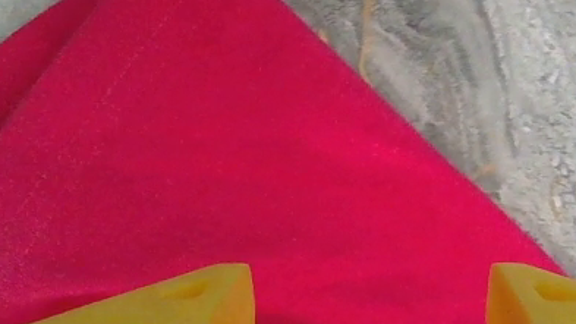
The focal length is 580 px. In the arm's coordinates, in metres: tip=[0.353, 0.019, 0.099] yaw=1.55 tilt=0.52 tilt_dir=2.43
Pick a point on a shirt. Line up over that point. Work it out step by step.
Shirt: pixel (179, 167)
Where the gripper would land: (280, 193)
Offset right in the image ≈ -0.026 m
Offset up in the image ≈ 0.009 m
Image right, in the arm's axes = (cos(yaw), sin(yaw)) = (cos(1.55), sin(1.55)) = (0.021, 1.000)
Image up, in the arm's axes = (-sin(yaw), cos(yaw)) = (-1.000, 0.021)
Move = offset right × image right + offset up × image up = -0.026 × (0.021, 1.000) + 0.009 × (-1.000, 0.021) = (-0.010, -0.026) m
Target = tip + move = (0.353, 0.019) + (-0.010, -0.026) = (0.343, -0.007) m
Length of the move = √((-0.010)² + (-0.026)²) = 0.028 m
Lined up to begin with (within 0.02 m)? 0.028 ≥ 0.02, so no
